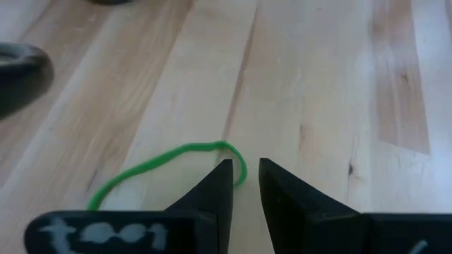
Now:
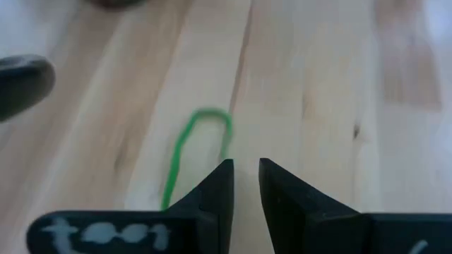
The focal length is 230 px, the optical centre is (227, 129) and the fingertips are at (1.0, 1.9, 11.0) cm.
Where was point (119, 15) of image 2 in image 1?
[107, 10]
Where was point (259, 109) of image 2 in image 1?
[256, 136]
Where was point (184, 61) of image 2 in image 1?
[178, 70]
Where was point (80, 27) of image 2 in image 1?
[59, 18]
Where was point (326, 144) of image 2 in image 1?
[321, 180]
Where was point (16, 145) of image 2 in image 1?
out of view
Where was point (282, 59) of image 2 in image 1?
[282, 83]
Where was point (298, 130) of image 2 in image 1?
[294, 163]
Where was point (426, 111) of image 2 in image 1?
[416, 156]
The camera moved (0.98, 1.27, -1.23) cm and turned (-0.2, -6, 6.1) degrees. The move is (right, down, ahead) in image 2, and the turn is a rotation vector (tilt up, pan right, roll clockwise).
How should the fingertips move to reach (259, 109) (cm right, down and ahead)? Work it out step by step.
Match in image 1: (256, 136)
Lens distortion: small
With the camera's turn undone = (256, 136) rotated by (0.2, 6, -6.1) degrees = (281, 131)
Disparity in x = 281 - 259 = 22 px
Pixels from centre = 281 - 227 = 54 px
Depth = (focal length · move right - pixels from centre · move ahead) / disparity = (230 · 0.98 - 54 · (-1.23)) / 22 = (225.4 - (-66.42)) / 22 = 291.82 / 22 = 13.3 cm
Right of the camera = (x - centre x) · depth / focal length = (259 - 227) · 13.3 / 230 = 1.9 cm
Down from the camera = (y - centre y) · depth / focal length = (109 - 129) · 13.3 / 230 = -1.2 cm
From the fingertips = (right, down, depth) - fingertips = (1.9, -1.2, 13.3) - (1.0, 1.9, 11.0) = (0.9, -3.1, 2.3) cm
Between the fingers? no
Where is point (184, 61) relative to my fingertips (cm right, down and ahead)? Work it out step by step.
Match in image 1: (178, 70)
Lens distortion: small, but there's too little parallax to triangulate reliably
Depth by eye ≈ 14.9 cm
Right of the camera = (x - centre x) · depth / focal length = (184 - 227) · 14.9 / 230 = -2.8 cm
Down from the camera = (y - centre y) · depth / focal length = (61 - 129) · 14.9 / 230 = -4.4 cm
From the fingertips = (right, down, depth) - fingertips = (-2.8, -4.4, 14.9) - (1.0, 1.9, 11.0) = (-3.8, -6.3, 3.9) cm
Between the fingers? no
